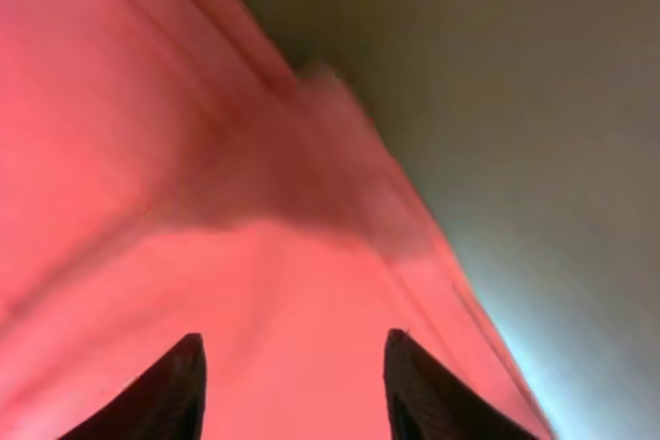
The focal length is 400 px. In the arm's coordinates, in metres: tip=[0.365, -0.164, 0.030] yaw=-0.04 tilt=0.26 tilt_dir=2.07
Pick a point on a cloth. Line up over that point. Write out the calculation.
Cloth: pixel (150, 183)
Going straight down, the gripper lands at: (308, 296)
Offset right in the picture ≈ -0.054 m
Offset up in the picture ≈ 0.037 m
Picture right, in the arm's axes = (cos(yaw), sin(yaw)) = (cos(-0.04), sin(-0.04)) = (0.999, -0.040)
Picture up, in the arm's axes = (-sin(yaw), cos(yaw)) = (0.040, 0.999)
Move = offset right · picture right + offset up · picture up = -0.054 · (0.999, -0.040) + 0.037 · (0.040, 0.999) = (-0.052, 0.039) m
New position = tip + move = (0.365, -0.164) + (-0.052, 0.039) = (0.313, -0.125) m
Distance to move = √((-0.052)² + 0.039²) = 0.065 m
Lined up to begin with (within 0.02 m)? 0.065 ≥ 0.02, so no
